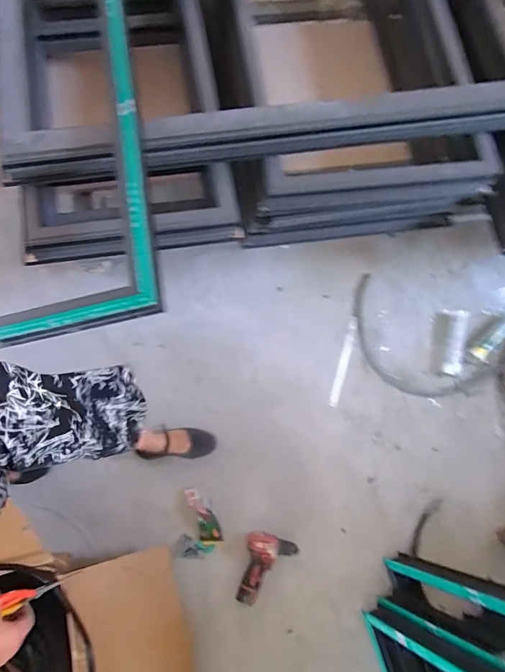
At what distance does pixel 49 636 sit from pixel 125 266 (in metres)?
1.091

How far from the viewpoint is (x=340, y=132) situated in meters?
1.133

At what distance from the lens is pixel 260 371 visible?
1472 millimetres

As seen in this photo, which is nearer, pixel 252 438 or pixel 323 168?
pixel 323 168

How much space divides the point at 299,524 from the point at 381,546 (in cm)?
25.8

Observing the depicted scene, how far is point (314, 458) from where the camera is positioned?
1.413 meters

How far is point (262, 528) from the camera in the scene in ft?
4.400

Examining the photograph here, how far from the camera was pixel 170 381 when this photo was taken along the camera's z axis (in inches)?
55.32

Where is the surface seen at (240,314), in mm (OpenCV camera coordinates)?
(-57, -73, 1499)

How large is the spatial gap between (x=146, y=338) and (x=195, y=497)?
544 millimetres

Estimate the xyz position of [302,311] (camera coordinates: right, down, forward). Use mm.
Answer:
(162, -82, 1553)

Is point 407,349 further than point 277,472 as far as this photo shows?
Yes

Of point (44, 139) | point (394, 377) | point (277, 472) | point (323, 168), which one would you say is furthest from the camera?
point (394, 377)

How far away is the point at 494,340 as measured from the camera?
160.4cm

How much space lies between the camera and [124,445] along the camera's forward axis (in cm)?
96.2

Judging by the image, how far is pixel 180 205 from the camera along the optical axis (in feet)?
3.809

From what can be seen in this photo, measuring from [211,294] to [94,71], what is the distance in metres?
0.835

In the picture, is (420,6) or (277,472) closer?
(277,472)

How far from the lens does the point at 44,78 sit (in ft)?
4.414

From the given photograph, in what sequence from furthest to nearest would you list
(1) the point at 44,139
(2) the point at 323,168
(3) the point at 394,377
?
1. (3) the point at 394,377
2. (2) the point at 323,168
3. (1) the point at 44,139

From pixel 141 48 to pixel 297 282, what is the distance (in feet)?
3.018

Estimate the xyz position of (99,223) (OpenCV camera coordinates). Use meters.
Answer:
(-0.377, -0.270, 0.982)

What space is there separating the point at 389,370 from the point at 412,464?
318 mm
